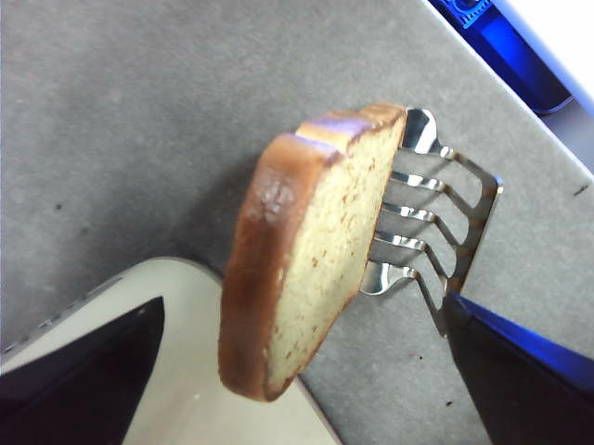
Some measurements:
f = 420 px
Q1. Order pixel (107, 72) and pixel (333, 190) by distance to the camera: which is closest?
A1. pixel (333, 190)

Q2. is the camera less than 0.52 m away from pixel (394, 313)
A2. yes

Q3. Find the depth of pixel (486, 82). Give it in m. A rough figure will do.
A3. 0.22 m

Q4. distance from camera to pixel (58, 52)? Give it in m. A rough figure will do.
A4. 0.27 m

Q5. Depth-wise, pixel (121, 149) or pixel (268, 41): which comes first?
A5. pixel (268, 41)

